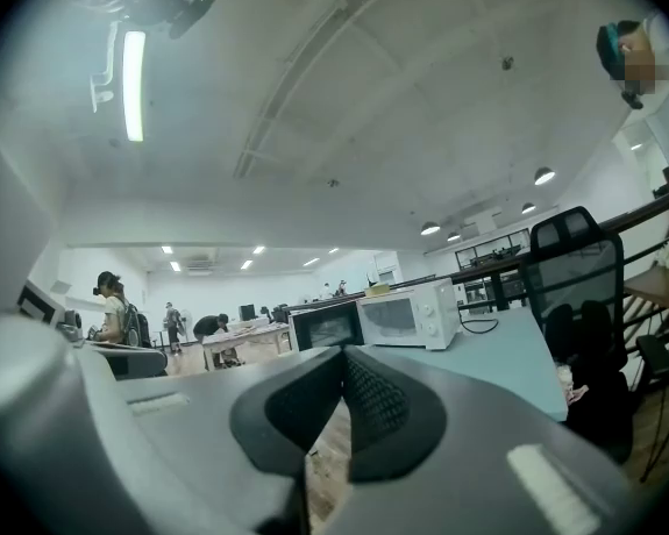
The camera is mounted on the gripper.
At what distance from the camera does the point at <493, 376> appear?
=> about 33.5 cm
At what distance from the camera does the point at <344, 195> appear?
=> about 423.7 cm
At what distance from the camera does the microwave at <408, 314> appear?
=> about 79.0 cm
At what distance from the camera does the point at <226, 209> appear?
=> about 283.3 cm
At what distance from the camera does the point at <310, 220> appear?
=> about 375.1 cm
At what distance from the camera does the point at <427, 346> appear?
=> about 67.2 cm
